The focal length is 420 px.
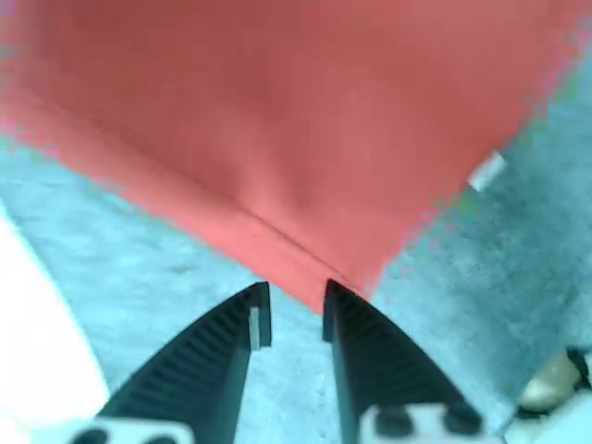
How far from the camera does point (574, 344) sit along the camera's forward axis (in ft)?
0.710

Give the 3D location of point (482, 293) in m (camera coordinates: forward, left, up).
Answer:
(0.190, -0.087, -0.034)

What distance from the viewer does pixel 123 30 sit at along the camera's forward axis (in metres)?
0.120

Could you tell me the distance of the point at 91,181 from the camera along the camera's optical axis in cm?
14.2

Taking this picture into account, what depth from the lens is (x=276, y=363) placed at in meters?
0.199

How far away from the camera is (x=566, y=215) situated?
0.565ft

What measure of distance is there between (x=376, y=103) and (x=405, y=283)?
3.22 inches

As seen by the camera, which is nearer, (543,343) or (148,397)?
(148,397)

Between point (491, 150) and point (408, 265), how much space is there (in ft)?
0.181

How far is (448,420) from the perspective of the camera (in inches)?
2.94

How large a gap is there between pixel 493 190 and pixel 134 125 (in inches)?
5.15

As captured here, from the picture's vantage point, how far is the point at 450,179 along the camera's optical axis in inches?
6.14

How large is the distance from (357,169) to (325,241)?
32mm

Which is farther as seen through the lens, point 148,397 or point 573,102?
point 573,102

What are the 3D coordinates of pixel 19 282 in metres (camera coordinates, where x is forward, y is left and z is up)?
(0.158, 0.100, -0.024)

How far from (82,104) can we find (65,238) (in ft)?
0.163

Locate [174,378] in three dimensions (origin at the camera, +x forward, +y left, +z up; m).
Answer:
(0.089, 0.024, -0.034)

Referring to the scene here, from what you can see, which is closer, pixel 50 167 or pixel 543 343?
pixel 50 167

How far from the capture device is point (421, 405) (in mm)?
80

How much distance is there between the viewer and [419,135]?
14.5cm

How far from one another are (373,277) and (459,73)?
8.5 centimetres

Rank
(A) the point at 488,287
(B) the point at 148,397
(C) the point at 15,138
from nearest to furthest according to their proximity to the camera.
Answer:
(B) the point at 148,397
(C) the point at 15,138
(A) the point at 488,287

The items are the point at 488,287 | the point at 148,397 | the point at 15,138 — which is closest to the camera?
the point at 148,397
